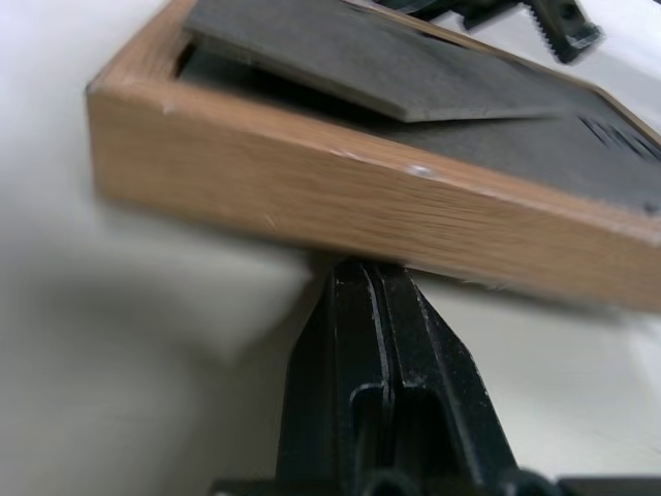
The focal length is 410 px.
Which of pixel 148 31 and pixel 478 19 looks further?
pixel 478 19

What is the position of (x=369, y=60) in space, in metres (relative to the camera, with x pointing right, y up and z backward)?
(0.008, 0.039, -0.084)

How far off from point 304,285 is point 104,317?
0.138 feet

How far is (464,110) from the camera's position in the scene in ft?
0.287

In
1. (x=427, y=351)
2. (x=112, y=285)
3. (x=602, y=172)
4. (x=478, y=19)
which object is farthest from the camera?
(x=478, y=19)

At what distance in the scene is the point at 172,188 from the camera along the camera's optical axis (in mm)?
67

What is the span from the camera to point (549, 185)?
0.087 m

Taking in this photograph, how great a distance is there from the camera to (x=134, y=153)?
6.3 centimetres

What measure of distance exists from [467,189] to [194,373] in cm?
6.2

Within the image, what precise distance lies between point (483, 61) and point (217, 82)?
115 millimetres

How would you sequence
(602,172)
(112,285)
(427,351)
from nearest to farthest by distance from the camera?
1. (427,351)
2. (112,285)
3. (602,172)

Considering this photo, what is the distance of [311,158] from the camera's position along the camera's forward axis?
0.210ft

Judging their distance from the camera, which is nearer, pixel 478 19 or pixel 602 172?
pixel 602 172

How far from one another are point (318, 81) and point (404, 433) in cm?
5.9

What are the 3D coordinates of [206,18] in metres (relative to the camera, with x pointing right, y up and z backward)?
(-0.021, 0.040, -0.069)

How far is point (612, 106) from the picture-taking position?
0.182 metres

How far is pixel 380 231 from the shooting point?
0.244 feet

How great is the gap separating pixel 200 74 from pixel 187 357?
0.053 meters

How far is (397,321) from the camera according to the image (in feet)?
0.219

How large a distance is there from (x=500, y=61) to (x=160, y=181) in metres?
0.147

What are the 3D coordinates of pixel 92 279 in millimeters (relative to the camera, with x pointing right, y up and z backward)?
(-49, -6, -83)

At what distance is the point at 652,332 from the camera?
0.128 m
